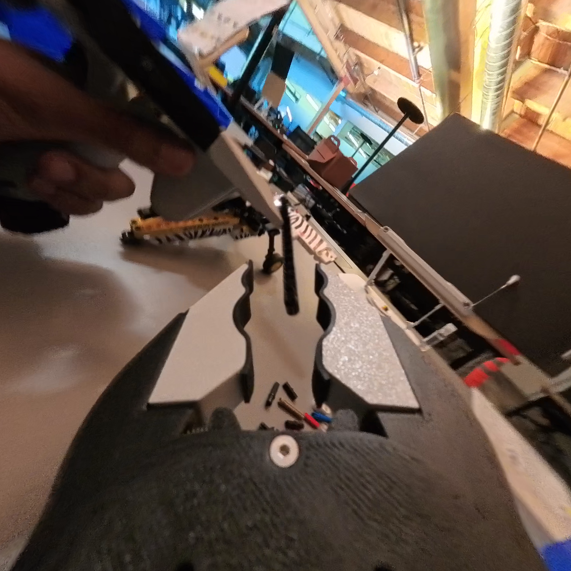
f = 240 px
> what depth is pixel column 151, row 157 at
It's about 12.1 cm away.
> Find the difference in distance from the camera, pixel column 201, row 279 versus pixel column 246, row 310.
13.9 cm farther.
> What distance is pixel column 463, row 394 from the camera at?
That's 51.2 cm.
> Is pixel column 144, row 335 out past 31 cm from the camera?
no
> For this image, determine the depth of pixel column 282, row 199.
I'd estimate 17.2 cm.
